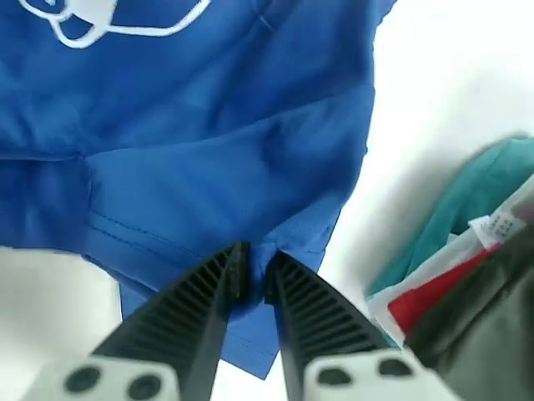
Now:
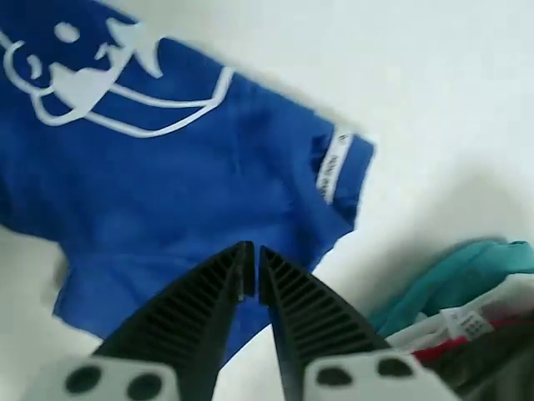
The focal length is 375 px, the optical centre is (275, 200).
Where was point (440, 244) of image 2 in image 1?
[456, 157]
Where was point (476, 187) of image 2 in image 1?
[479, 86]
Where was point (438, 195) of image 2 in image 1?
[440, 105]
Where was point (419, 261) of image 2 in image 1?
[437, 180]
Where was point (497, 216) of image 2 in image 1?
[512, 112]
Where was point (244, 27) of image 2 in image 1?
out of view
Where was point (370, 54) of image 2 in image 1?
out of view
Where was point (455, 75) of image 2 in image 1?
out of view
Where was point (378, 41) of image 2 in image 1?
out of view
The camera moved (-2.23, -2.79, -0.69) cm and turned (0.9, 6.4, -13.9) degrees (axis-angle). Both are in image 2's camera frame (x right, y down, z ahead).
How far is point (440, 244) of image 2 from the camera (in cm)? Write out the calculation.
In image 1: (456, 157)
Lens distortion: small
With the camera's turn undone = (456, 157) rotated by (-0.9, -6.4, 13.9) degrees = (411, 202)
Disparity in y = 202 − 244 = -42 px
Pixels from centre = 202 − 200 = 2 px
Depth = (focal length × move down − pixels from centre × move ahead) / disparity = (375 × (-2.79) − 2 × (-0.69)) / (-42) = (-1046.25 − (-1.38)) / (-42) = -1044.87 / (-42) = 24.9 cm
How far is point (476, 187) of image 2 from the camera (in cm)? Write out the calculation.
In image 1: (479, 86)
Lens distortion: small
With the camera's turn undone = (479, 86) rotated by (-0.9, -6.4, 13.9) degrees = (446, 143)
Disparity in y = 143 − 187 = -44 px
Pixels from centre = 143 − 200 = -57 px
Depth = (focal length × move down − pixels from centre × move ahead) / disparity = (375 × (-2.79) − (-57) × (-0.69)) / (-44) = (-1046.25 − 39.33) / (-44) = -1085.58 / (-44) = 24.7 cm
